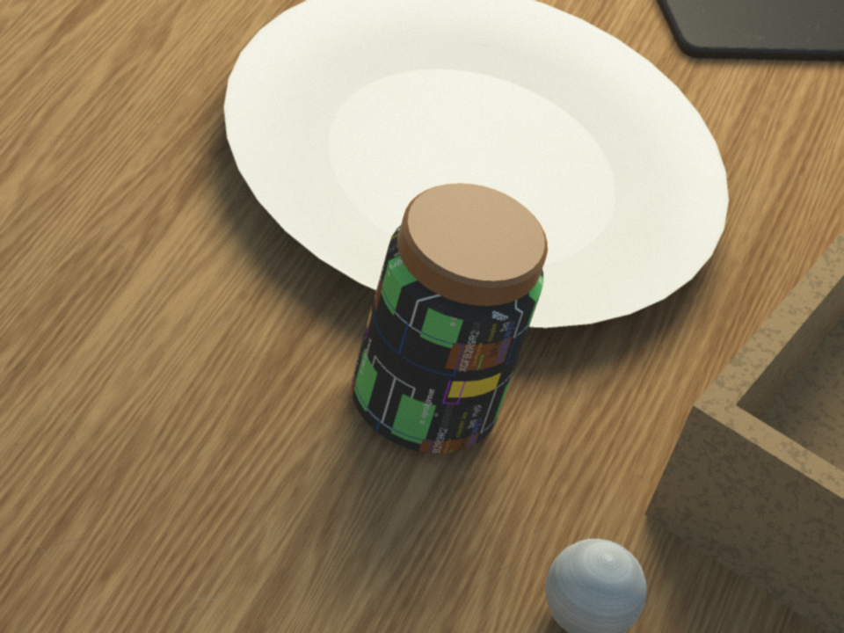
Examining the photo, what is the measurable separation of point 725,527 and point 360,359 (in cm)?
17.9

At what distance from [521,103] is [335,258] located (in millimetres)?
190

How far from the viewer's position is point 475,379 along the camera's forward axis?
91.6 centimetres

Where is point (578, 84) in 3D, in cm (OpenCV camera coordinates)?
(8.6, -12.7, 115.4)

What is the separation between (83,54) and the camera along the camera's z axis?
110.0 cm

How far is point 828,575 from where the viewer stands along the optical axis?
912 millimetres

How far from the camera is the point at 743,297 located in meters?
1.074

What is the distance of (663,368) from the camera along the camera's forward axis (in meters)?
1.026

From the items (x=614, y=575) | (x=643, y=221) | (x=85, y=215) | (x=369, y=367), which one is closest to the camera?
(x=614, y=575)

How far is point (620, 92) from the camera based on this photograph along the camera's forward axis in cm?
115.1

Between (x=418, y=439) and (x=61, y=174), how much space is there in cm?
23.4

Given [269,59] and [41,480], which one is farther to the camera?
[269,59]

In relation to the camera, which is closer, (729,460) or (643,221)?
(729,460)

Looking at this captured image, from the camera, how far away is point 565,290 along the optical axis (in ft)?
3.388

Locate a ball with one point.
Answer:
[595,587]

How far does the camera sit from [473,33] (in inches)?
45.79

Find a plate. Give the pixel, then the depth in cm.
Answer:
(485, 117), 112.6 cm

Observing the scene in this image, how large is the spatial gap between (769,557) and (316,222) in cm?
27.3

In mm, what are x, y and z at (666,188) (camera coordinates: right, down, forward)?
(128, -67, 1104)
